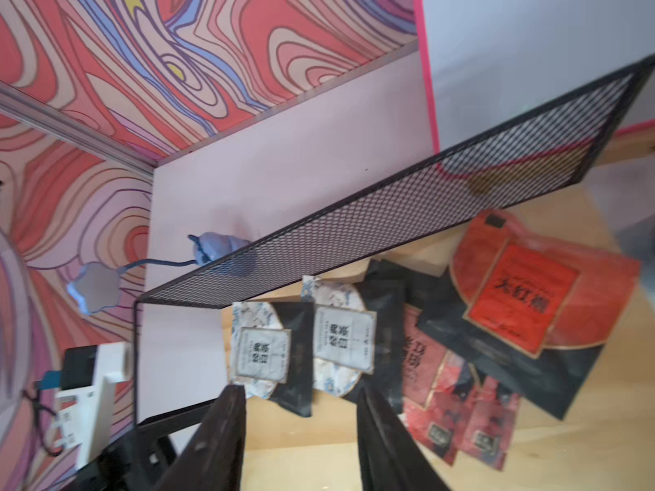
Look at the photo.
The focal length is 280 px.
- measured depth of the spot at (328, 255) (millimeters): 216
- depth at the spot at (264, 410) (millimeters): 229
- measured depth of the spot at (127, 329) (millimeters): 570
